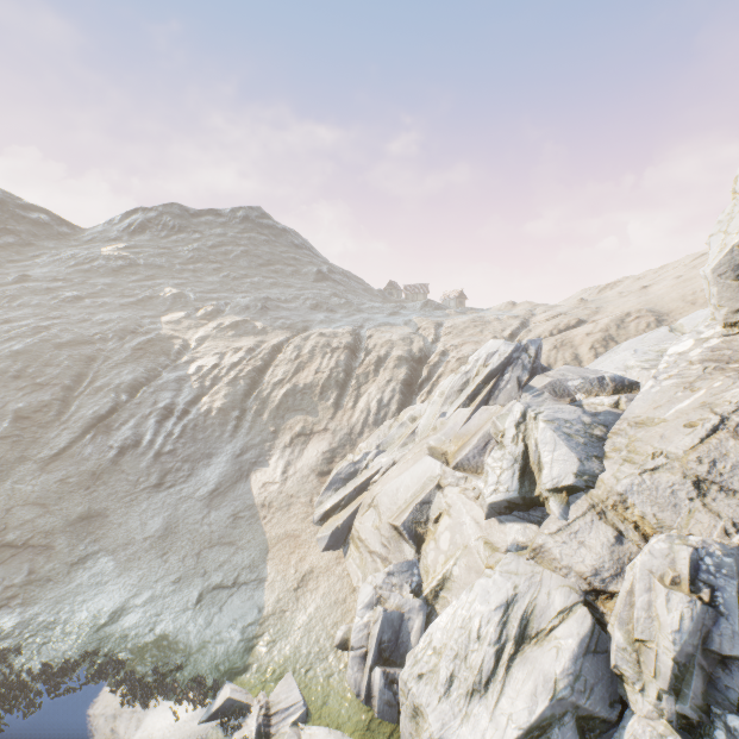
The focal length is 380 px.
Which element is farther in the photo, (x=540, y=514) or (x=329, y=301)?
(x=329, y=301)

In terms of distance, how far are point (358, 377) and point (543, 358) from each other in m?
16.7

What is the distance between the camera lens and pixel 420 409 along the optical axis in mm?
30048

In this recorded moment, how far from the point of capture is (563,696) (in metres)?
9.36

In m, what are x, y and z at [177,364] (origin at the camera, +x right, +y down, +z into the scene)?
(-20.47, -0.52, 40.55)

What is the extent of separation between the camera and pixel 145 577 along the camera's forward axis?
20.2 m

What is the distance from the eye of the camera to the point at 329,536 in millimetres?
21612

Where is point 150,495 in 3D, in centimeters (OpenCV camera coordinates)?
(-1493, 859, 2593)

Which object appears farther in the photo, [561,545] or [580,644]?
[561,545]

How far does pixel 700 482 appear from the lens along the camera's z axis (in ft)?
37.4

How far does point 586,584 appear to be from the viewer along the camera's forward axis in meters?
11.6

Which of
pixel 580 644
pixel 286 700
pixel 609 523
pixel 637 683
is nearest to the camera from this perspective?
pixel 637 683

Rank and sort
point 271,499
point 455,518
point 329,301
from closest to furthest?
point 455,518, point 271,499, point 329,301

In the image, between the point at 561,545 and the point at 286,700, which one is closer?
the point at 561,545

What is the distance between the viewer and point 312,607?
17.7m

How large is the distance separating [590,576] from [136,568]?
2203cm

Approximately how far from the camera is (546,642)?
10.9 metres

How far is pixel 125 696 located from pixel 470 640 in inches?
518

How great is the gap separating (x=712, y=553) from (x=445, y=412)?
15488 millimetres

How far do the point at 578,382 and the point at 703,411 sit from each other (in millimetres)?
6167

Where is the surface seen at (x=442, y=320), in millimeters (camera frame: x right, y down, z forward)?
(10857, -7328, 57093)

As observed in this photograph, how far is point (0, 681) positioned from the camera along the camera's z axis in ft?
48.8

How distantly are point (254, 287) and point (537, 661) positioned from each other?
7405 centimetres
